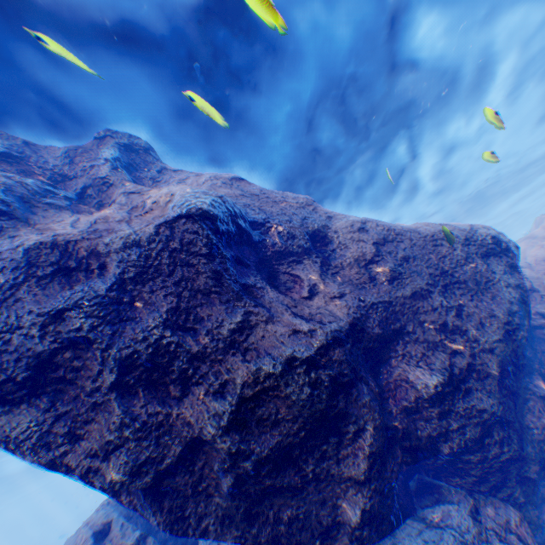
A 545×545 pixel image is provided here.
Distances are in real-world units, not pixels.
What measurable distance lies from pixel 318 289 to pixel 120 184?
14.6ft

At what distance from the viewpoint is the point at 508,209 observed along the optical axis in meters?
34.3

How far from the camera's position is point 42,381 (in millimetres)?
3154

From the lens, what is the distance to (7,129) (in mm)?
5707

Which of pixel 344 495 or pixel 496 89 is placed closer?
pixel 344 495

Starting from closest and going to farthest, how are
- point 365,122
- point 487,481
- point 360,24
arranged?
point 487,481 < point 360,24 < point 365,122

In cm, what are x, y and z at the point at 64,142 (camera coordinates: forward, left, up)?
(637, 487, 304)

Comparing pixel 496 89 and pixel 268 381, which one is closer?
pixel 268 381

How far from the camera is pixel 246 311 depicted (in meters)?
3.89

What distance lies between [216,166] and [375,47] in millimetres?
5787

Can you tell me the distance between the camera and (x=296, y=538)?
3354 mm

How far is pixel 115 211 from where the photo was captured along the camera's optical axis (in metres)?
4.70

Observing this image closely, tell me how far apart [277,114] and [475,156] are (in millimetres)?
15564

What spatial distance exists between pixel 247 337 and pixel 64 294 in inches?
94.1

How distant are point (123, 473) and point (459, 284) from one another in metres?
5.80

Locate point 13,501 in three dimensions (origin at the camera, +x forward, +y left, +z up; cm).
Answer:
(5019, 4776, -4227)

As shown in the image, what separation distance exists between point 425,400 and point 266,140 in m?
8.27

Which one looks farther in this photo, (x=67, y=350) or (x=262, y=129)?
(x=262, y=129)

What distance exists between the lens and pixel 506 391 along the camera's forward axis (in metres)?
4.50

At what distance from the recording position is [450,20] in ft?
27.3

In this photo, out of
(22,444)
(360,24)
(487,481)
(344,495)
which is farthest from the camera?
(360,24)

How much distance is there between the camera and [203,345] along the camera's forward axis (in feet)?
11.5

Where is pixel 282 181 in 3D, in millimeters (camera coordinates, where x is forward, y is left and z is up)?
(10914, -392, 3632)
